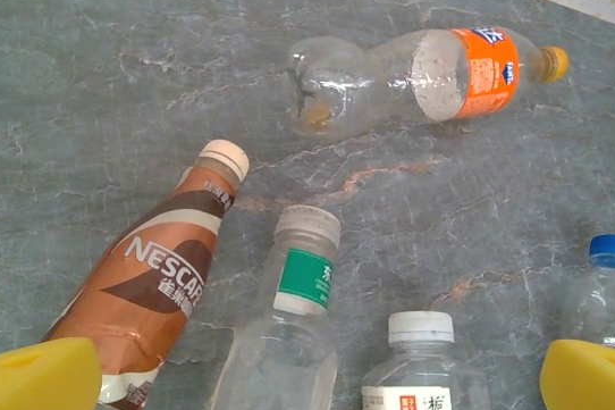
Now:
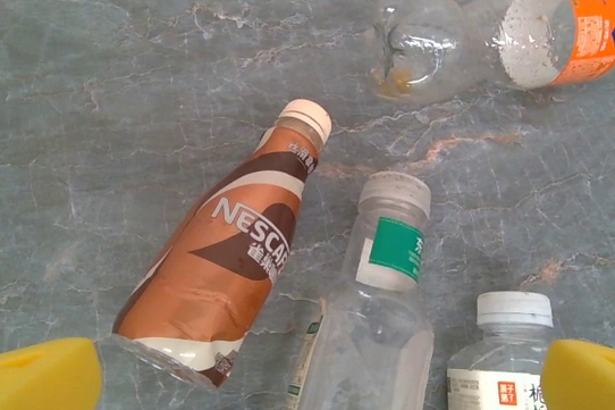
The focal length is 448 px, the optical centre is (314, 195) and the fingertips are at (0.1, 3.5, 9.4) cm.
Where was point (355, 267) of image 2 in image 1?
[272, 295]
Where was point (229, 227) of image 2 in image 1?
[141, 265]
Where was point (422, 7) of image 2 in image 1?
[328, 53]
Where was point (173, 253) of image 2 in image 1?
[86, 292]
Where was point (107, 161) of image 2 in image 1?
[30, 203]
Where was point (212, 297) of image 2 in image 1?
[121, 332]
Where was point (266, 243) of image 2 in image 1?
[177, 278]
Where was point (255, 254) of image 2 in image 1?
[166, 289]
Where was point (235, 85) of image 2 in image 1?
[159, 126]
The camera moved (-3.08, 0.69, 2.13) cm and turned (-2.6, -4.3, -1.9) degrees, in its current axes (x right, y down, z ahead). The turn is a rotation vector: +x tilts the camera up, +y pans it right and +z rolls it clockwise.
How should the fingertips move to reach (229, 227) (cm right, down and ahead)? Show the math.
Match in image 1: (141, 265)
Lens distortion: small
Corrected for the turn = (141, 265) rotated by (2.6, 4.3, 1.9) degrees = (178, 238)
Shift in x = 178 - 229 = -51 px
Pixels from centre = 178 - 314 = -136 px
Depth = (focal length * move right - pixels from centre * move ahead) / shift = (448 * (-3.08) - (-136) * 2.13) / (-51) = (-1379.84 - (-289.68)) / (-51) = -1090.16 / (-51) = 21.4 cm
Right of the camera = (x - centre x) * depth / focal length = (229 - 314) * 21.4 / 448 = -4.1 cm
Down from the camera = (y - centre y) * depth / focal length = (227 - 195) * 21.4 / 448 = 1.5 cm
Offset = (right, down, depth) - fingertips = (-4.1, 1.5, 21.4) - (0.1, 3.5, 9.4) = (-4.2, -2.0, 12.0) cm
Would closing now pinch that exact spot? no
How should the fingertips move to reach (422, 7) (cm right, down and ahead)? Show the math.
Match in image 1: (328, 53)
Lens distortion: small
Corrected for the turn = (328, 53) rotated by (2.6, 4.3, 1.9) degrees = (367, 31)
Shift in x = 367 - 422 = -55 px
Pixels from centre = 367 - 314 = 53 px
Depth = (focal length * move right - pixels from centre * move ahead) / shift = (448 * (-3.08) - 53 * 2.13) / (-55) = (-1379.84 - 112.89) / (-55) = -1492.73 / (-55) = 27.1 cm
Right of the camera = (x - centre x) * depth / focal length = (422 - 314) * 27.1 / 448 = 6.5 cm
Down from the camera = (y - centre y) * depth / focal length = (7 - 195) * 27.1 / 448 = -11.4 cm
Offset = (right, down, depth) - fingertips = (6.5, -11.4, 27.1) - (0.1, 3.5, 9.4) = (6.4, -14.9, 17.7) cm
Would closing now pinch that exact spot? no
